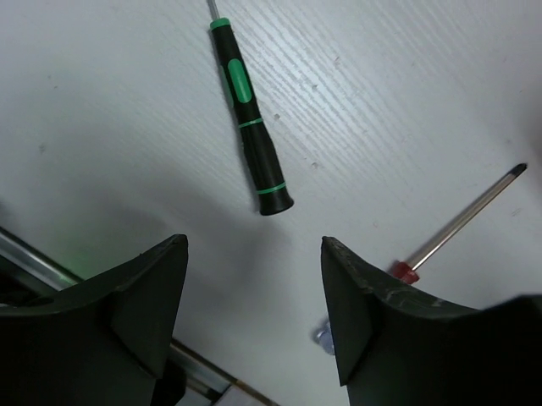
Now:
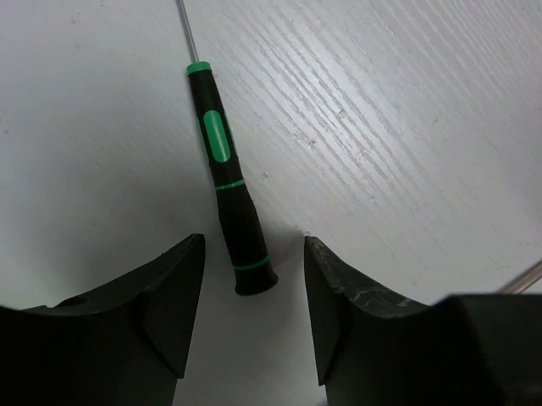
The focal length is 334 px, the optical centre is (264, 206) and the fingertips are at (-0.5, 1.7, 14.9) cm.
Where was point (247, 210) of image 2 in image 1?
[266, 143]
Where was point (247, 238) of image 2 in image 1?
[267, 166]
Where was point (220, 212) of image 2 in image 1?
[244, 146]
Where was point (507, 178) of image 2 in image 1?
[473, 111]
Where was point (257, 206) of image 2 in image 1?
[273, 140]
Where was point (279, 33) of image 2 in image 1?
out of view
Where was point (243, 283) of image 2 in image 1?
[265, 206]
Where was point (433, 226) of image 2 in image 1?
[416, 154]
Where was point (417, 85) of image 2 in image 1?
[397, 33]
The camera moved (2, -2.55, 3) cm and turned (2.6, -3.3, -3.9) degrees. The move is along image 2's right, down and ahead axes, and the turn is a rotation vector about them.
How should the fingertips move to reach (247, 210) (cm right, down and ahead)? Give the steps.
In image 1: (266, 143)
Lens distortion: small
With the camera's turn undone = (266, 143) rotated by (-2.6, 3.3, 3.9) degrees = (289, 159)
Parallax in y = 159 - 210 = -51 px
Pixels from centre = 159 - 206 = -47 px
Depth = (focal length * move down - pixels from centre * move ahead) / parallax = (334 * (-2.55) - (-47) * 3) / (-51) = (-851.7 - (-141)) / (-51) = -710.7 / (-51) = 13.9 cm
Right of the camera = (x - centre x) * depth / focal length = (247 - 264) * 13.9 / 334 = -0.7 cm
Down from the camera = (y - centre y) * depth / focal length = (210 - 206) * 13.9 / 334 = 0.2 cm
Offset = (right, down, depth) - fingertips = (-0.7, 0.2, 13.9) - (-0.5, 1.7, 14.9) = (-0.2, -1.5, -1.0) cm
Is that point where the fingertips would close? maybe
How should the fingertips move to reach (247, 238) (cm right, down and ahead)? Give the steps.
In image 1: (267, 166)
Lens distortion: small
With the camera's turn undone = (267, 166) rotated by (-2.6, 3.3, 3.9) degrees = (288, 182)
Parallax in y = 182 - 238 = -56 px
Pixels from centre = 182 - 206 = -24 px
Depth = (focal length * move down - pixels from centre * move ahead) / parallax = (334 * (-2.55) - (-24) * 3) / (-56) = (-851.7 - (-72)) / (-56) = -779.7 / (-56) = 13.9 cm
Right of the camera = (x - centre x) * depth / focal length = (247 - 264) * 13.9 / 334 = -0.7 cm
Down from the camera = (y - centre y) * depth / focal length = (238 - 206) * 13.9 / 334 = 1.3 cm
Offset = (right, down, depth) - fingertips = (-0.7, 1.3, 13.9) - (-0.5, 1.7, 14.9) = (-0.2, -0.4, -1.0) cm
Is that point where the fingertips would close? maybe
